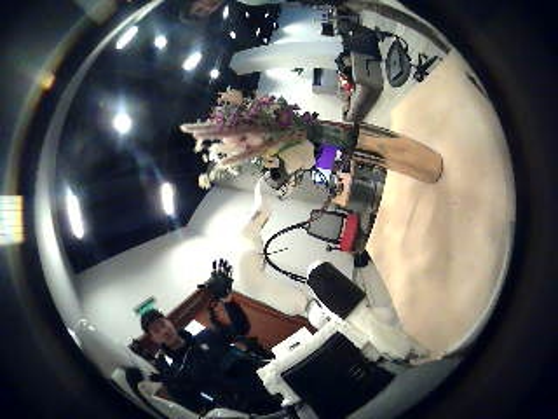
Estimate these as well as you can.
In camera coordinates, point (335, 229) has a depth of 1.76 m.
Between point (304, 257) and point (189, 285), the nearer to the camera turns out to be point (189, 285).
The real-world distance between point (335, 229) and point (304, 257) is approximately 0.81 m.
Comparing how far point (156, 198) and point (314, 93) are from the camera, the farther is point (314, 93).
